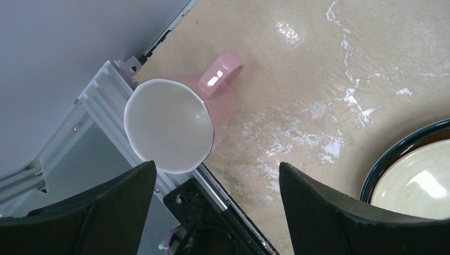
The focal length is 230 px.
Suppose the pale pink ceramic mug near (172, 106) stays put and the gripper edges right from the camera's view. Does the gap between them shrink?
no
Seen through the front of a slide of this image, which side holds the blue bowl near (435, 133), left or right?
right
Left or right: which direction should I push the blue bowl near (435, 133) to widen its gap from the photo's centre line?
right
